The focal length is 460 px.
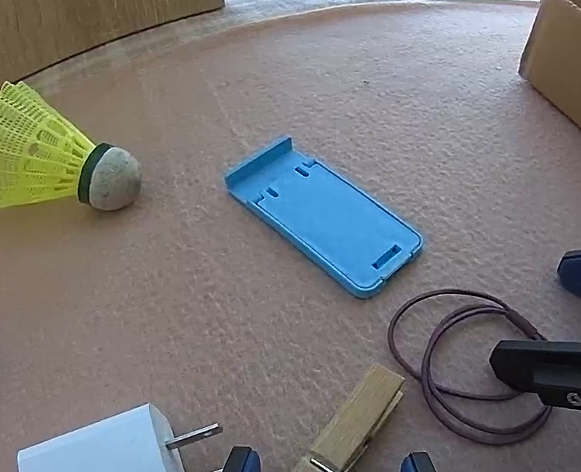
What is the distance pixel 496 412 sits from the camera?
0.425 ft

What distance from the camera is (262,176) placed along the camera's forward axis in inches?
7.59

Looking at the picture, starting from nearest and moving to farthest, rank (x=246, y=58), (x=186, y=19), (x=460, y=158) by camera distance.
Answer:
(x=460, y=158)
(x=246, y=58)
(x=186, y=19)

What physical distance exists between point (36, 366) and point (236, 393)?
0.258 ft

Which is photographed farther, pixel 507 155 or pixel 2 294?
pixel 507 155

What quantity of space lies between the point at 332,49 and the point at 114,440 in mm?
240

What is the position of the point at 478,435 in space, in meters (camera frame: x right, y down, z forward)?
(0.059, 0.061, 0.125)

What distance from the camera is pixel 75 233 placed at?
0.18 metres

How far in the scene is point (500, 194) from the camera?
0.619 ft

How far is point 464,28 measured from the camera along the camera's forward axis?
292mm

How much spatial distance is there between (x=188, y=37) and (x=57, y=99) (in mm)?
96

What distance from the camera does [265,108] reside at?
228mm

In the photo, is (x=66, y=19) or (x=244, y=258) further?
(x=66, y=19)

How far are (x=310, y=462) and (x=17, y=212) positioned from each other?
17.9cm

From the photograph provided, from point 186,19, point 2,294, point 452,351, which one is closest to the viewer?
point 452,351

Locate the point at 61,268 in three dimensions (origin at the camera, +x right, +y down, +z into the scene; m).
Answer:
(-0.095, 0.009, 0.174)

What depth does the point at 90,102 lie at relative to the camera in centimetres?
24.7

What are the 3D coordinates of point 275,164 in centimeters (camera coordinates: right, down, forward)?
(-0.7, -3.1, 19.7)

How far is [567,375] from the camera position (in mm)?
106

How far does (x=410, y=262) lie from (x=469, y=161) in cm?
6.9

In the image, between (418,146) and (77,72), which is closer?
(418,146)

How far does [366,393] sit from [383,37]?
23.4 cm

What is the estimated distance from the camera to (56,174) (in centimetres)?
17.3
